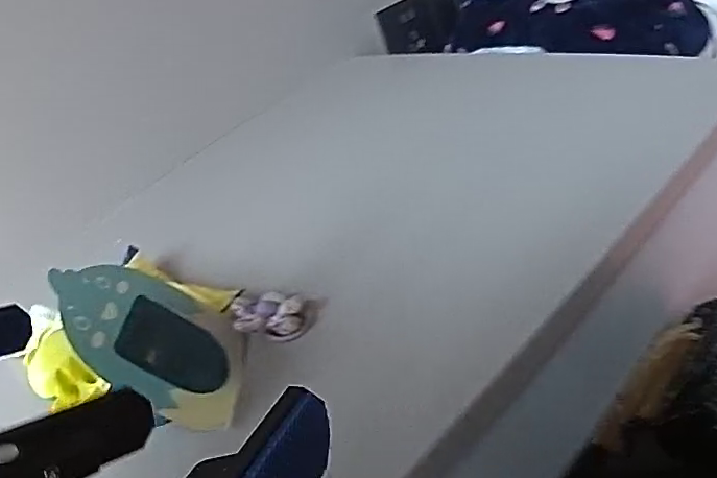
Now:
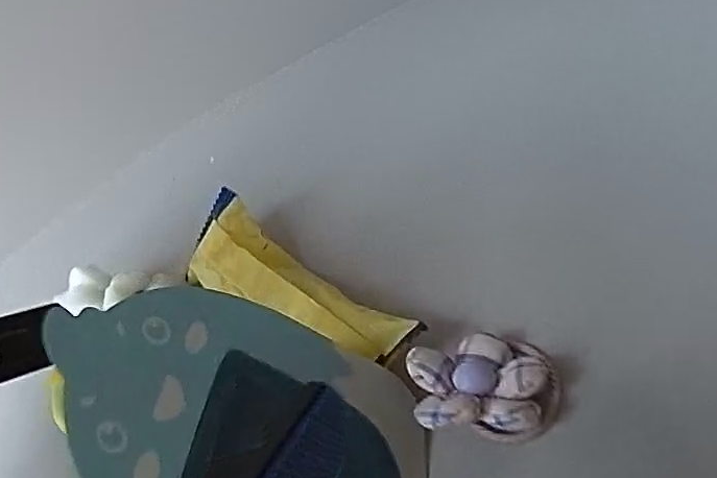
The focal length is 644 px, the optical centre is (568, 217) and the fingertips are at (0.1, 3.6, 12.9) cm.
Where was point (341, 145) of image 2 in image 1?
[205, 217]
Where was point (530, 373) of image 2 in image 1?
[294, 304]
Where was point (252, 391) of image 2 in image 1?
[150, 314]
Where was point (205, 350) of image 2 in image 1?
[126, 293]
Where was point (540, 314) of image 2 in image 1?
[308, 282]
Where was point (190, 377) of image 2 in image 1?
[119, 304]
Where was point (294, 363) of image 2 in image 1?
[173, 302]
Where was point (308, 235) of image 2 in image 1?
[185, 269]
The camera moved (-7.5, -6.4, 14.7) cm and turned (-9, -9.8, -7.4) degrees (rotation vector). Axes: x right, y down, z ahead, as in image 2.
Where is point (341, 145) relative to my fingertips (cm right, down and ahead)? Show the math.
Match in image 1: (205, 217)
Lens distortion: large, but it has little effect on this depth
Without the rotation = (205, 217) rotated by (9, 9.8, 7.4) degrees = (343, 81)
Disparity in y = 81 − 145 = -64 px
Pixels from centre = 81 − 217 = -136 px
Depth = (focal length × move down − pixels from centre × move ahead) / disparity = (644 × (-6.4) − (-136) × 14.7) / (-64) = (-4121.6 − (-1999.2)) / (-64) = -2122.4 / (-64) = 33.2 cm
Right of the camera ≈ -12.3 cm
Down from the camera ≈ -3.9 cm
Offset = (right, down, depth) − fingertips = (-12.3, -3.9, 33.2) − (0.1, 3.6, 12.9) = (-12.4, -7.5, 20.3) cm
Between the fingers? no
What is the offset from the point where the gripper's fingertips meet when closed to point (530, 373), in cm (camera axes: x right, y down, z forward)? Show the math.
Match in image 1: (294, 304)
Lens distortion: large, but it has little effect on this depth
Without the rotation = (294, 304) rotated by (9, 9.8, 7.4) degrees = (415, 173)
Disparity in y = 173 − 373 = -200 px
Pixels from centre = 173 − 217 = -44 px
Depth = (focal length × move down − pixels from centre × move ahead) / disparity = (644 × (-6.4) − (-44) × 14.7) / (-200) = (-4121.6 − (-646.8)) / (-200) = -3474.8 / (-200) = 17.4 cm
Right of the camera = (x − centre x) × depth / focal length = (530 − 568) × 17.4 / 644 = -1.0 cm
Down from the camera = (y − centre y) × depth / focal length = (373 − 217) × 17.4 / 644 = 4.2 cm
Offset = (right, down, depth) − fingertips = (-1.0, 4.2, 17.4) − (0.1, 3.6, 12.9) = (-1.1, 0.6, 4.5) cm
Between the fingers? no
